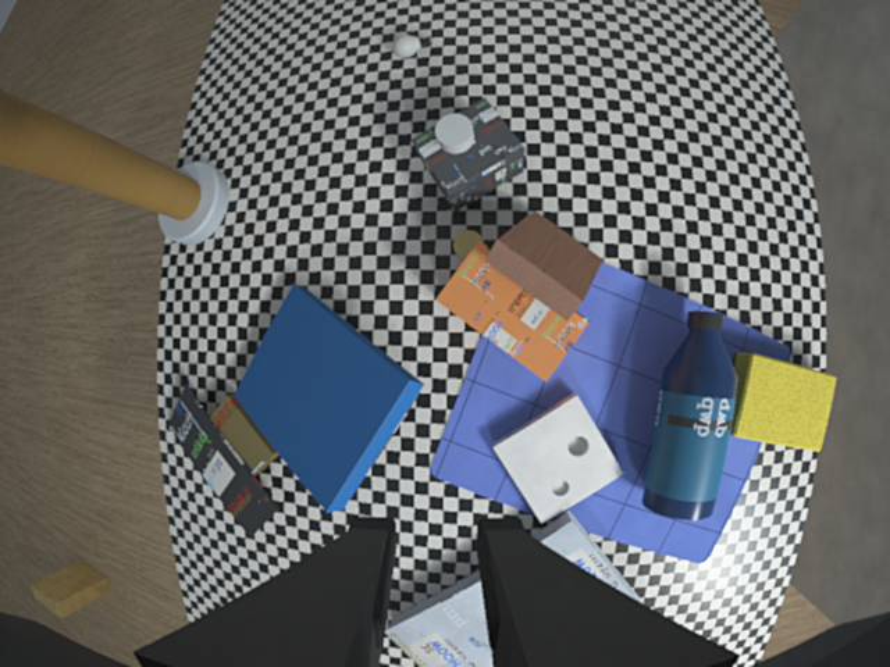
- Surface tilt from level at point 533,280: 38 deg
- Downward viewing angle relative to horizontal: 82 deg
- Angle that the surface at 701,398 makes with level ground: 20 deg
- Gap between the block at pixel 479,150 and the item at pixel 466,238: 2 centimeters
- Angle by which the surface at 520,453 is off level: 0 deg
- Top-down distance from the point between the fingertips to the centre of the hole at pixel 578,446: 8 centimeters
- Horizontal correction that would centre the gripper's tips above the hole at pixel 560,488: 10 centimeters
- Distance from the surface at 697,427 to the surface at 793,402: 11 centimeters
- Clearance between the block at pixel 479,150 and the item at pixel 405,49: 11 centimeters
